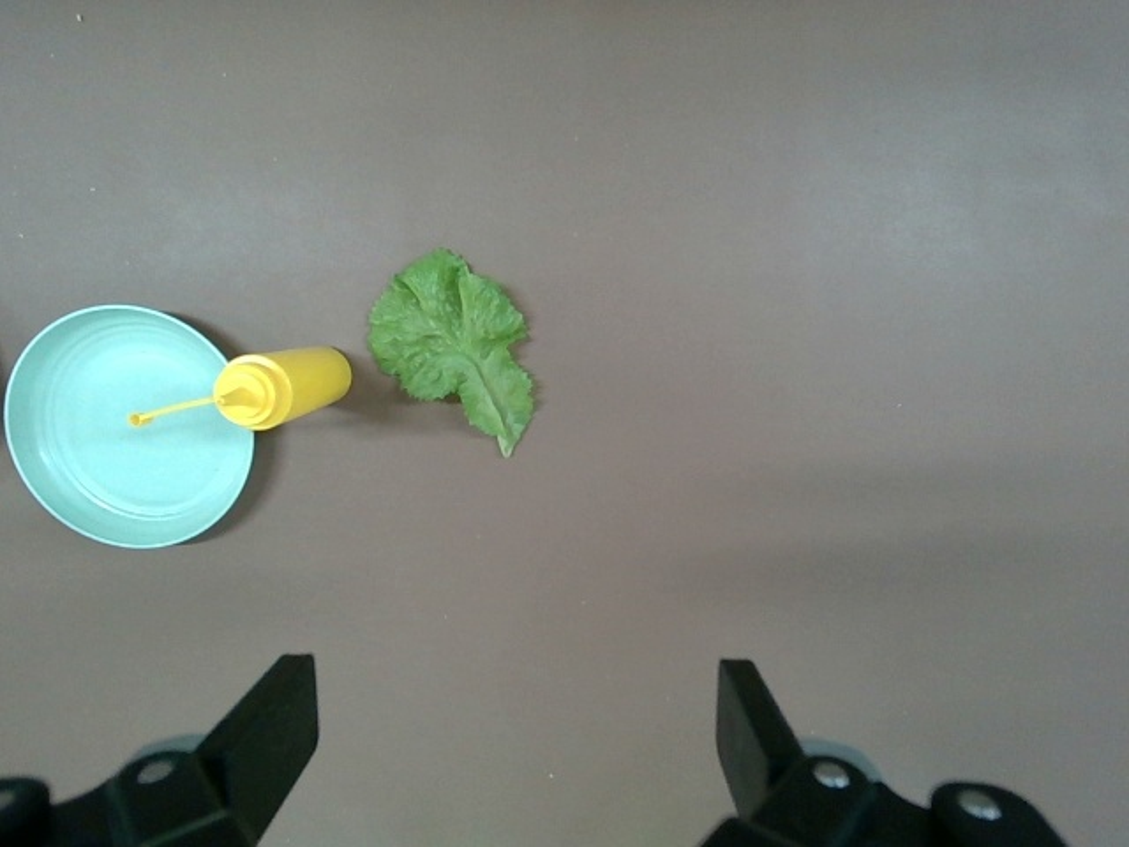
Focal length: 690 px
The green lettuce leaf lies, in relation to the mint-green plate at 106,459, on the right side of it in the image.
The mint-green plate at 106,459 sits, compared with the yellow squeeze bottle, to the left in the photo.
